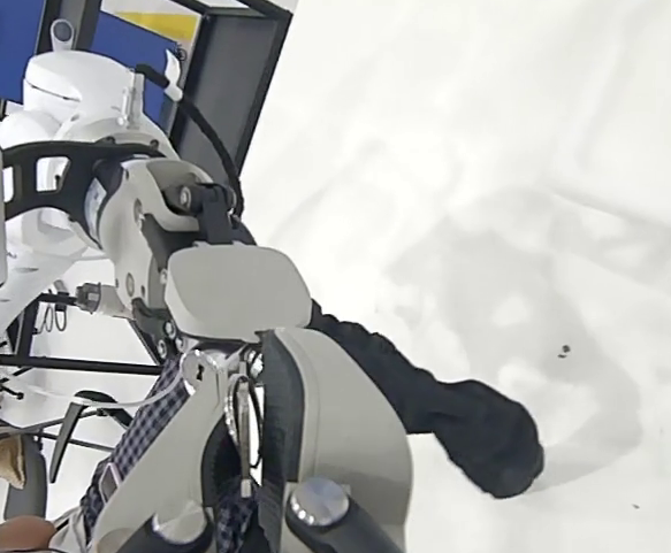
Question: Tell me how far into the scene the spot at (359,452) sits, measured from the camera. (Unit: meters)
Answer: 0.096 m

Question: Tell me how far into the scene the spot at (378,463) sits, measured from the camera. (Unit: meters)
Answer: 0.096 m

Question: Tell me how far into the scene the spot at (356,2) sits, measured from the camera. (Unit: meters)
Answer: 0.604 m

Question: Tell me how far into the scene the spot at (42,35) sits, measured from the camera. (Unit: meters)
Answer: 1.037 m

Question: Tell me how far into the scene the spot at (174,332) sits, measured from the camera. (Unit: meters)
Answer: 0.249 m

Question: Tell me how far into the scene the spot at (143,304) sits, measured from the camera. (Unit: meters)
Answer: 0.257 m

